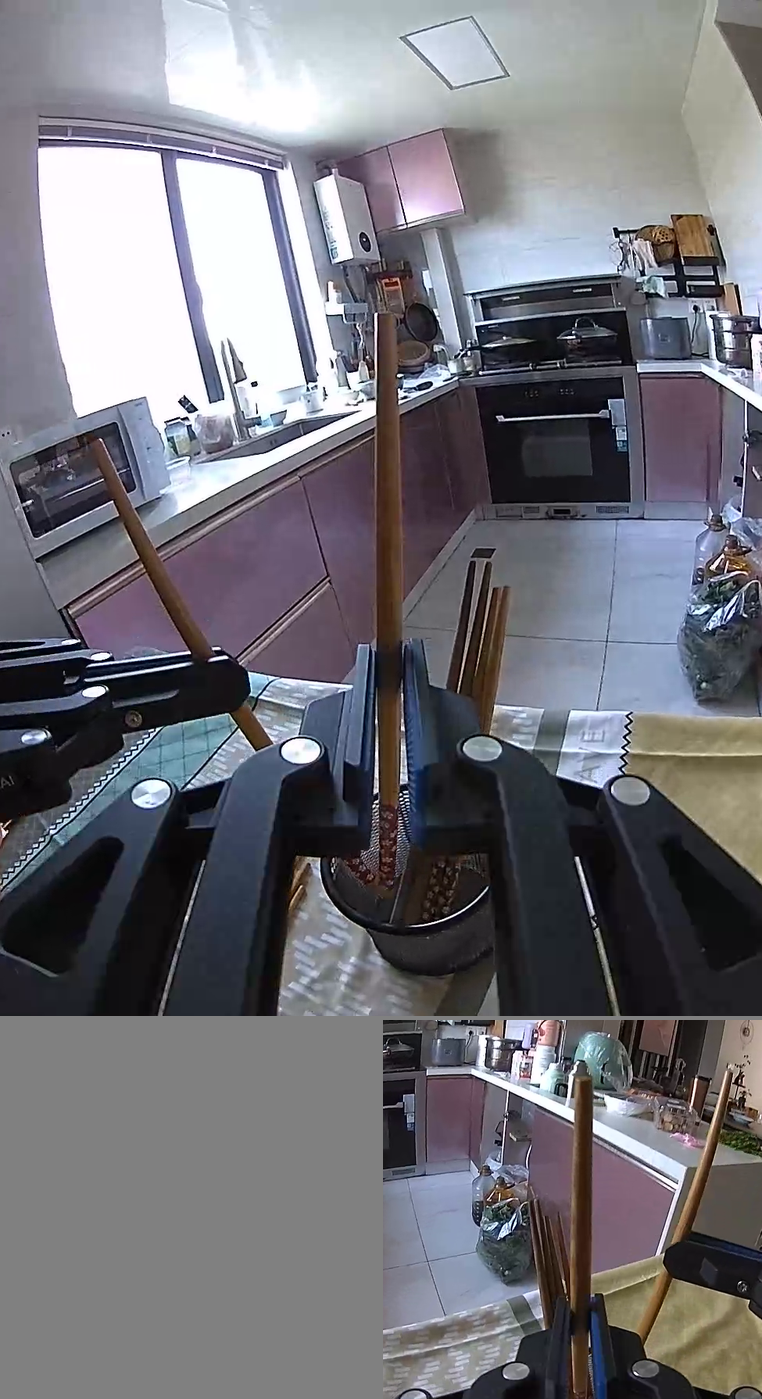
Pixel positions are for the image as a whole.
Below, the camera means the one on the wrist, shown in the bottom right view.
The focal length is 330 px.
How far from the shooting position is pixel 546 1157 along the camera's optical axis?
1360 millimetres

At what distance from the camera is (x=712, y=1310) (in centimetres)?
43.6

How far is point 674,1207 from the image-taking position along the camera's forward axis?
2.576 ft

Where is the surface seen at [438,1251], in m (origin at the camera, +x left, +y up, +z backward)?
(0.693, -0.215, -1.611)

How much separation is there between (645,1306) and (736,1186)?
2.051 feet

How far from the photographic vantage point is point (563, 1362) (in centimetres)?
8.3

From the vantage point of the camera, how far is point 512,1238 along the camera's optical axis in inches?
55.63

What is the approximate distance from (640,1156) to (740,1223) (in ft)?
1.464

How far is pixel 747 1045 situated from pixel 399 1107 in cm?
478.6

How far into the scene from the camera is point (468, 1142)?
2.425m

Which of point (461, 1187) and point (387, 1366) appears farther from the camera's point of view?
point (461, 1187)

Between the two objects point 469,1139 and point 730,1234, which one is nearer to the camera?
point 730,1234

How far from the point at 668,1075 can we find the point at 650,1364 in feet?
13.408

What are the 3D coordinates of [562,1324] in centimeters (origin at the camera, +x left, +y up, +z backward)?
(0.3, -3.6, -10.0)

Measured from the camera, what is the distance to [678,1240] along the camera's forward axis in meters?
0.153

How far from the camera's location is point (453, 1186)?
2.267m
